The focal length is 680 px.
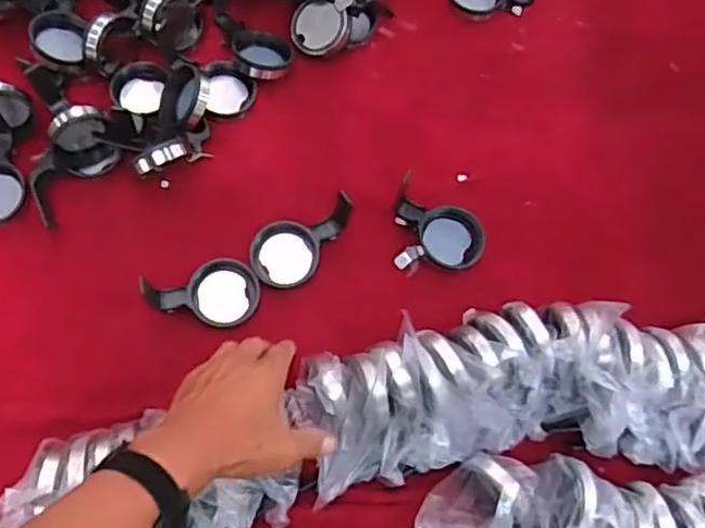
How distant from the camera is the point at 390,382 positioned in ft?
2.045

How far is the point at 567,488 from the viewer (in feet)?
2.025

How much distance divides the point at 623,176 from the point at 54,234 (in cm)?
60.9

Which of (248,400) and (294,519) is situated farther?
(294,519)

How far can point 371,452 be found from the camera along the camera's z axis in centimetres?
63.2

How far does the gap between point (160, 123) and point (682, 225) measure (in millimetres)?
568

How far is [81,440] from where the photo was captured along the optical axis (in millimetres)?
582

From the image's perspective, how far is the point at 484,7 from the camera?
82.2 cm

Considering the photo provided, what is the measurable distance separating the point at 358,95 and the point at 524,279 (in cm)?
27.4

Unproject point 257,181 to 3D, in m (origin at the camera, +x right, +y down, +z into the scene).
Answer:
(-0.104, -0.090, 0.734)

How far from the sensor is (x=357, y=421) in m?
0.600

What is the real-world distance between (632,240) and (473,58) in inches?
10.75

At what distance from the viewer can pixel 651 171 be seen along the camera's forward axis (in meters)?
0.764

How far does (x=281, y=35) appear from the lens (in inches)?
30.27

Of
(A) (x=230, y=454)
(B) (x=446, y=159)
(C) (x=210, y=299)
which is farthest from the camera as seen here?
(B) (x=446, y=159)

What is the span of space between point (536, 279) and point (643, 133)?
0.219 meters

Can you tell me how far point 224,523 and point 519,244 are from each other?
40.3cm

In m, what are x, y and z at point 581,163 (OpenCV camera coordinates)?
(0.252, -0.111, 0.766)

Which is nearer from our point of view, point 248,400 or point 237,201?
point 248,400

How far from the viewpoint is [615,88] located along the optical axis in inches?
31.56

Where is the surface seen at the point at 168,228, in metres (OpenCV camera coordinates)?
(-0.194, -0.038, 0.706)

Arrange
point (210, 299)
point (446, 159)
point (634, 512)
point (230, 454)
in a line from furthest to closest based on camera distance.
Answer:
point (446, 159), point (210, 299), point (634, 512), point (230, 454)

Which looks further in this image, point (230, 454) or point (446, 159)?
point (446, 159)
